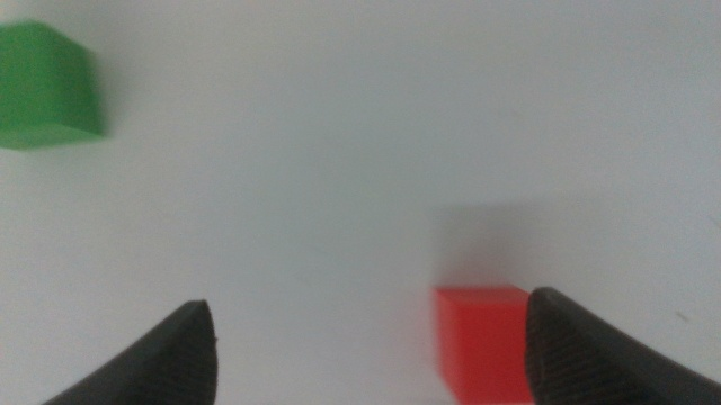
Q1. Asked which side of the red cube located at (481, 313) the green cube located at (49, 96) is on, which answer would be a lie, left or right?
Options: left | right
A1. right

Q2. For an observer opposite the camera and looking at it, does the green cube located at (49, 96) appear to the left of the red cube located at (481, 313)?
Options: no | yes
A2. no

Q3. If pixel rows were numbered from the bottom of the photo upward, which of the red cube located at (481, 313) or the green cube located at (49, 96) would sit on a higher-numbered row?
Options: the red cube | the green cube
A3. the green cube

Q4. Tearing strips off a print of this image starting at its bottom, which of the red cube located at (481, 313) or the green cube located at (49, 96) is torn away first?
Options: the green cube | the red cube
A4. the red cube

